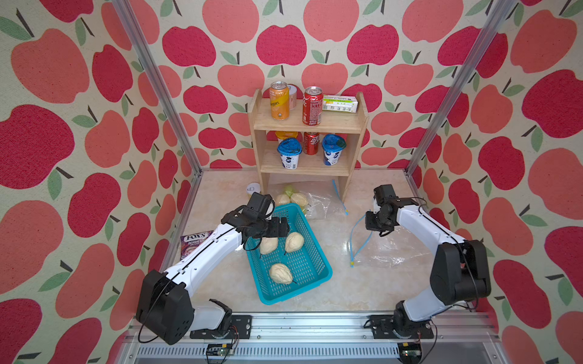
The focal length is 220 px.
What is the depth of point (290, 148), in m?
0.89
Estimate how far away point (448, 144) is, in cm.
98.1
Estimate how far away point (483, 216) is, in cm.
78.6
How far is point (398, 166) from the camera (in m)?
1.25
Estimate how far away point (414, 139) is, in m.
1.11
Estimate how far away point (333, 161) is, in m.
0.94
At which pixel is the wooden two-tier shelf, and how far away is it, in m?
(312, 166), 0.955 m
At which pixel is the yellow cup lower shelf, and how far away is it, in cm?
(281, 136), 93.2 cm
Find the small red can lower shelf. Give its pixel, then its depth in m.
(310, 140), 0.921 m
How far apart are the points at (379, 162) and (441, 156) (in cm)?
30.2
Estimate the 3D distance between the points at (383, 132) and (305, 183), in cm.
46.3
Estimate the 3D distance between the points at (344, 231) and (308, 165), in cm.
34.1
